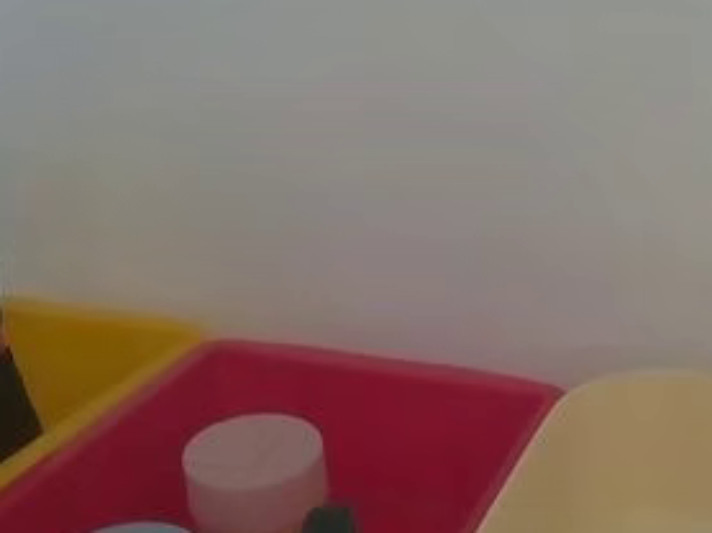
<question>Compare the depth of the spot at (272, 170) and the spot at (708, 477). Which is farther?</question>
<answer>The spot at (272, 170)</answer>
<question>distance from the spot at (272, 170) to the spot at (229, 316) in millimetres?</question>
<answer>87 mm</answer>
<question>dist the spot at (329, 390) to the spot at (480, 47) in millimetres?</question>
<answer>165 mm</answer>
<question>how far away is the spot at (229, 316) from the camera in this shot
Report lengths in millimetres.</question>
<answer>545 mm</answer>
